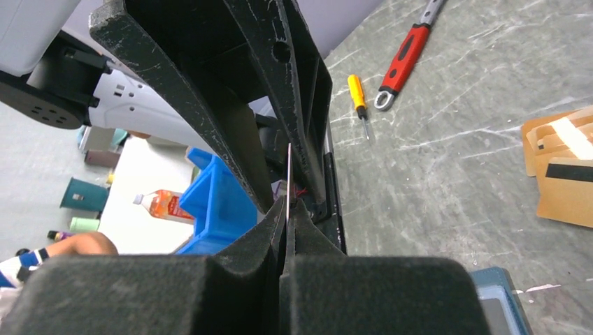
Question: How far off is the spot at pixel [512, 184] from whoever took this picture? No need to be exact. Spell it out.
Answer: Eleven inches.

Question: Out of the spot at pixel [443, 224] and the spot at pixel [385, 122], which one is the farther away?
Answer: The spot at pixel [385, 122].

Question: What's the camera depth reading for the spot at pixel [363, 176]? No need to be exact. Spell it out.
Answer: Eighteen inches.

